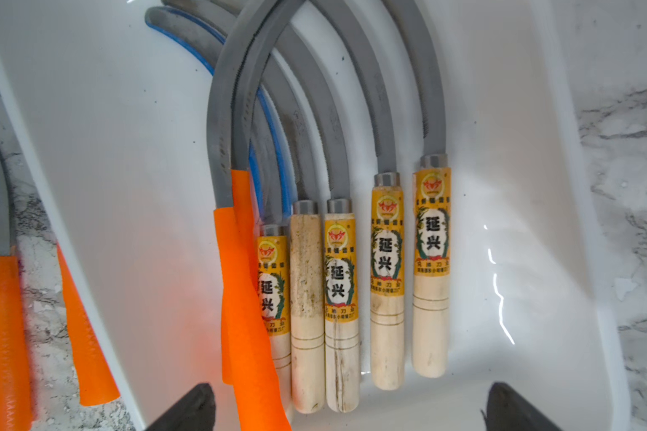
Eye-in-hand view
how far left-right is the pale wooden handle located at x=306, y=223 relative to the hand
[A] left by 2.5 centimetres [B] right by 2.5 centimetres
[A]

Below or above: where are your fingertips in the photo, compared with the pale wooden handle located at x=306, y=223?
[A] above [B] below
[B]

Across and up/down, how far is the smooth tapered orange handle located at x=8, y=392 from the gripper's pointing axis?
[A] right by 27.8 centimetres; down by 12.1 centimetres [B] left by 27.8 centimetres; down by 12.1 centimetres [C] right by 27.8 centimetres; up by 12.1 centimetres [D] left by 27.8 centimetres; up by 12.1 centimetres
[B]

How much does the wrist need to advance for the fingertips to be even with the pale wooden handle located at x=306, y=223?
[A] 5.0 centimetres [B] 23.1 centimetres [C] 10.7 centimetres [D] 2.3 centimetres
[C]

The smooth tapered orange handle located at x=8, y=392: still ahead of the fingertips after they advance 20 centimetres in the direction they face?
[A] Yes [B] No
[B]

